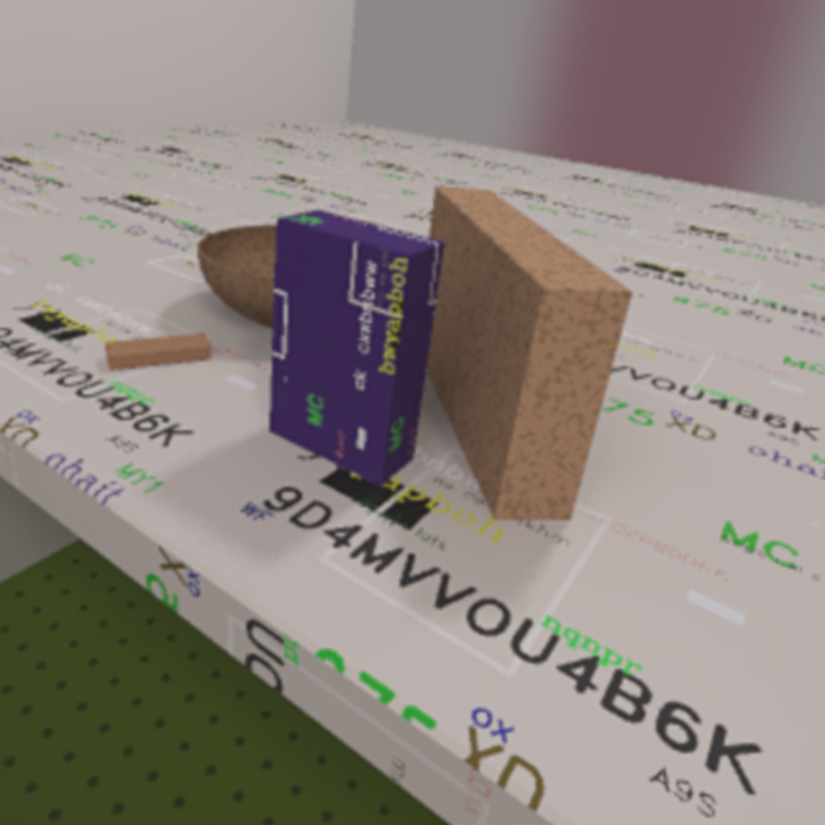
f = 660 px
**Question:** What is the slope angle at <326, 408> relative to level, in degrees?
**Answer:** 90

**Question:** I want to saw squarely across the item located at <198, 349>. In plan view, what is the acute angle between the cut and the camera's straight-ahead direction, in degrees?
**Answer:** 29

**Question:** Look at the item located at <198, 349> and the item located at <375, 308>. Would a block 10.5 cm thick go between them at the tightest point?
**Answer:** No.

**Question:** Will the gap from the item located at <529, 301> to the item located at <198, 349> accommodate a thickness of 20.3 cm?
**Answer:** No.

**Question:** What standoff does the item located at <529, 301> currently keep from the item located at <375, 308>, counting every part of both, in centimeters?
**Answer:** 2.4

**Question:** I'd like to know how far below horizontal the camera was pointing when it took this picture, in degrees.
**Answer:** 29

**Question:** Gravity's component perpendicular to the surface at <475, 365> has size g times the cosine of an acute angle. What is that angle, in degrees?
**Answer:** 90

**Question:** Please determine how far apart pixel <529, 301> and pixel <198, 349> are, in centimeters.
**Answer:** 19.0

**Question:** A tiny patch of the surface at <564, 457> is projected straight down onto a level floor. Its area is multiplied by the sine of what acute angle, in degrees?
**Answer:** 0

